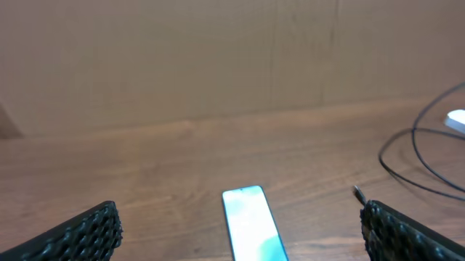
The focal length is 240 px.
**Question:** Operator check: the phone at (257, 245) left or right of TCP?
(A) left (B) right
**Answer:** (B) right

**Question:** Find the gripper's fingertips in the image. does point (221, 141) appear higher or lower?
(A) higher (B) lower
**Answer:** (A) higher

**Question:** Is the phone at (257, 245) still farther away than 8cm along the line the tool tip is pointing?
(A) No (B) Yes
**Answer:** (B) Yes

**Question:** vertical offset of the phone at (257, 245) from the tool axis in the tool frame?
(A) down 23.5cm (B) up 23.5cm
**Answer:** (A) down 23.5cm

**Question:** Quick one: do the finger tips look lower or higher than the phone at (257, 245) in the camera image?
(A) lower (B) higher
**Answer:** (B) higher

